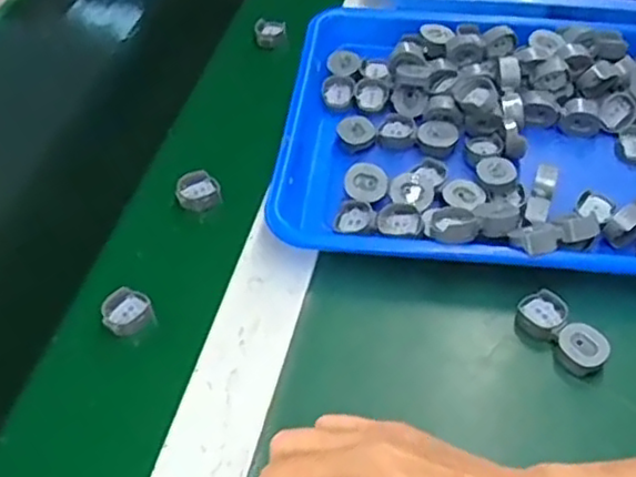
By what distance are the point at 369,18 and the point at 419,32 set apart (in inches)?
1.75

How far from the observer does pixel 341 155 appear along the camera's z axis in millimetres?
510

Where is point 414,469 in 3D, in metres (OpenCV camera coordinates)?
(0.040, 0.095, 0.299)

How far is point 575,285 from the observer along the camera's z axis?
428 millimetres

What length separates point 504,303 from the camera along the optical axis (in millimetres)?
433

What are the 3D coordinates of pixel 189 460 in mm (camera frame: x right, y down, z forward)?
(-67, 117, 387)

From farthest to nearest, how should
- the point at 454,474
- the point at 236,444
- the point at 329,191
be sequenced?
the point at 329,191 → the point at 236,444 → the point at 454,474

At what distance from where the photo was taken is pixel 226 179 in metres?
0.531

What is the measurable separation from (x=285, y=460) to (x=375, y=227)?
17.2 centimetres

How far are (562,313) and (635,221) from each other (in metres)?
0.079

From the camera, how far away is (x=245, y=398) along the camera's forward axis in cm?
40.3

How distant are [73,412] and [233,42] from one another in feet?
1.111

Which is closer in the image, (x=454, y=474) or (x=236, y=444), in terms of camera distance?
(x=454, y=474)

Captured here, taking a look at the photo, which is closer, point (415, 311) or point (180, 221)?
point (415, 311)

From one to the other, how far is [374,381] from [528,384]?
9.0 cm

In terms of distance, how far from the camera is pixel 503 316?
42.9cm

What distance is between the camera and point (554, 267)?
16.67 inches

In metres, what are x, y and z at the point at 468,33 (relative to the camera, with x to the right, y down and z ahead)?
(0.119, -0.161, 0.562)

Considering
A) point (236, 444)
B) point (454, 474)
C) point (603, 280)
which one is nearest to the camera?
point (454, 474)

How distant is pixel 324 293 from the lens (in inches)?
17.39

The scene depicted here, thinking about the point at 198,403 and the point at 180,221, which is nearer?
the point at 198,403

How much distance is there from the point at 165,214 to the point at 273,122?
115 mm

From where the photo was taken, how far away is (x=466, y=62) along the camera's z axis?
1.765ft
